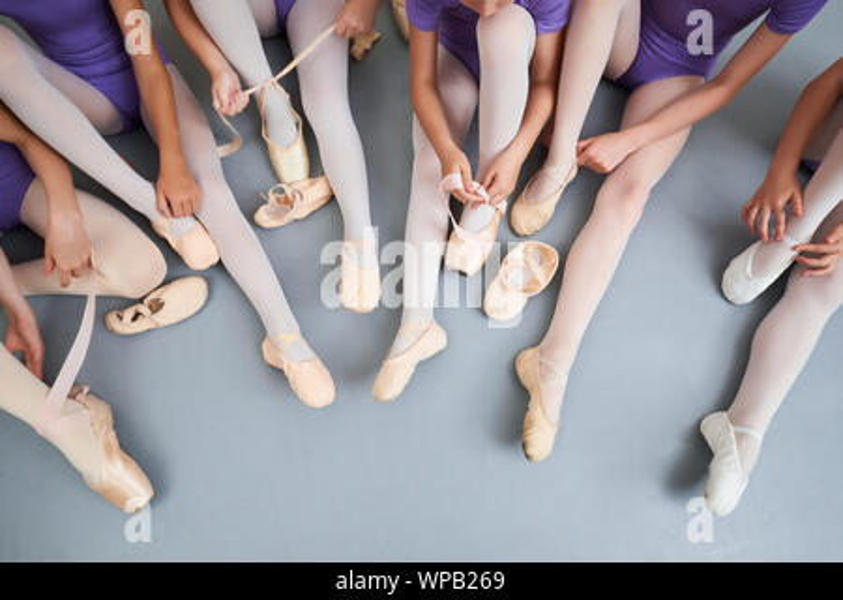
Give me the depth of the ballet shoe ribbon seen at (70, 374).
1.39 m
Is distance camera to the surface at (523, 280) smaller than 2.5 m?
Yes
What is the distance between the camera and the satin ballet shoe seen at (115, 458)?
1.34 m
What is the distance between the satin ballet shoe seen at (115, 458) and the ballet shoe ribbon seen at (70, 374), measured point to point?
0.17 m
Judging from the image, how far is the surface at (810, 269) from the surface at (304, 27)?
0.98 m
